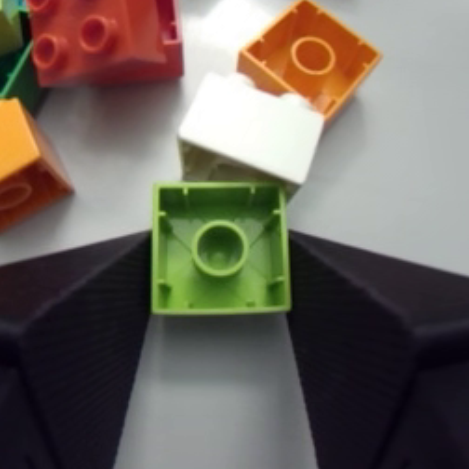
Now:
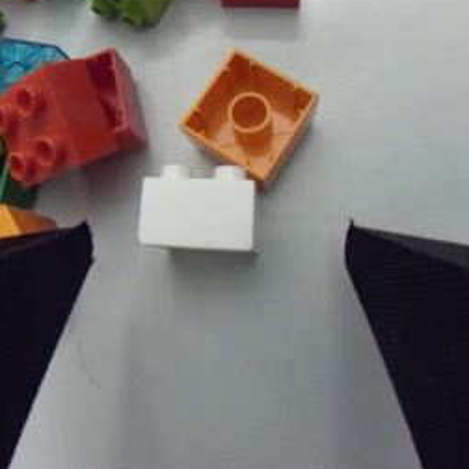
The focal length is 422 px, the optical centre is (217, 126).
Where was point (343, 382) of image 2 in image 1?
hidden
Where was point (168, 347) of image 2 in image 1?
hidden
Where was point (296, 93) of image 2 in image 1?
[361, 49]
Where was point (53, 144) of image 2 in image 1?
[108, 26]
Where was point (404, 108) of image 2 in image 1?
[441, 98]
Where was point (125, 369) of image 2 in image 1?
hidden
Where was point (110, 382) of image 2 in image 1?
hidden
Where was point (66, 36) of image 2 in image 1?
out of view
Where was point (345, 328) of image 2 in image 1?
hidden
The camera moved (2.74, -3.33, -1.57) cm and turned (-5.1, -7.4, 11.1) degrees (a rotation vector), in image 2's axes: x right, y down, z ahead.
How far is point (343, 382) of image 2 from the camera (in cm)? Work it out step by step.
In image 1: hidden, so can't triangulate
Estimated depth ≈ 11.6 cm
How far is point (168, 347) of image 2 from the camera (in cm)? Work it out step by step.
In image 1: hidden, so can't triangulate
Estimated depth ≈ 12.9 cm
